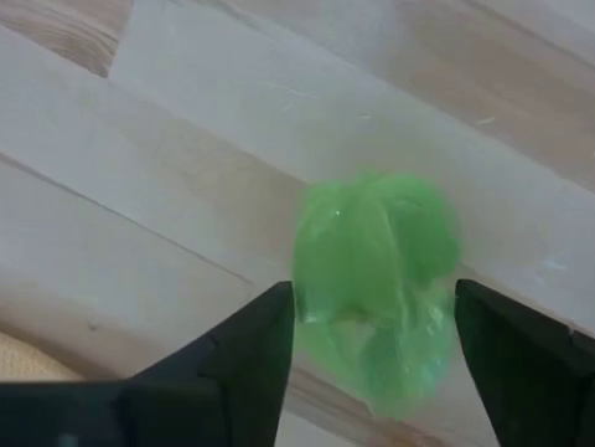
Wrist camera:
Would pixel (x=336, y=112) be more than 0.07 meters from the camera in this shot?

yes

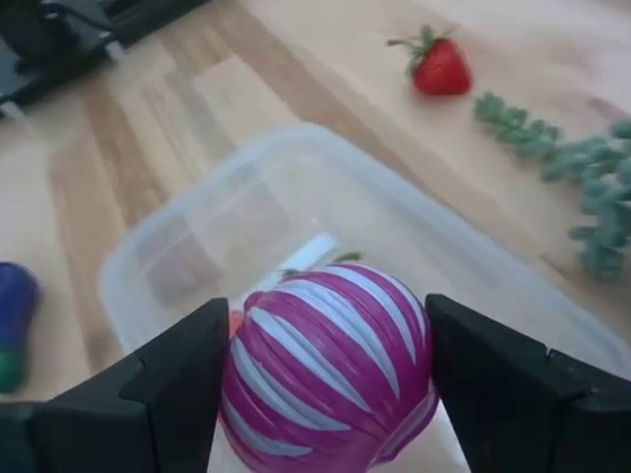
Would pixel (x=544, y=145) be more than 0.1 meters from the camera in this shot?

yes

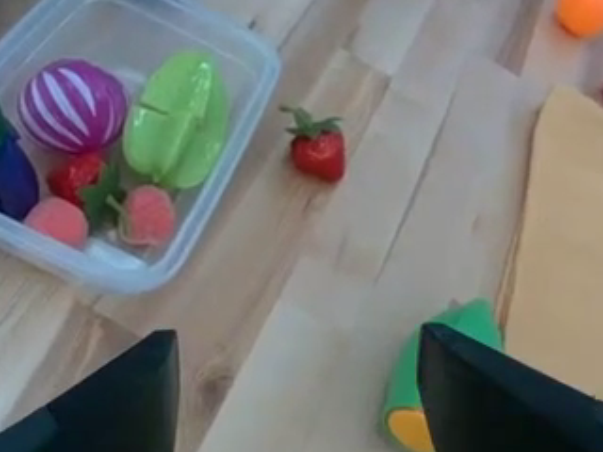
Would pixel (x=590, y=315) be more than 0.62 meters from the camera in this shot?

no

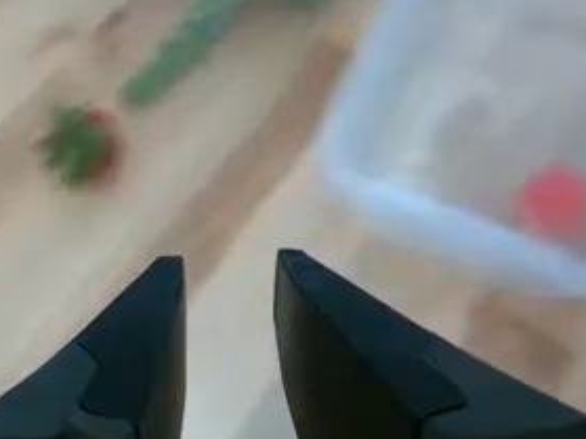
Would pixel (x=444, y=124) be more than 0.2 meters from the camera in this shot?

yes

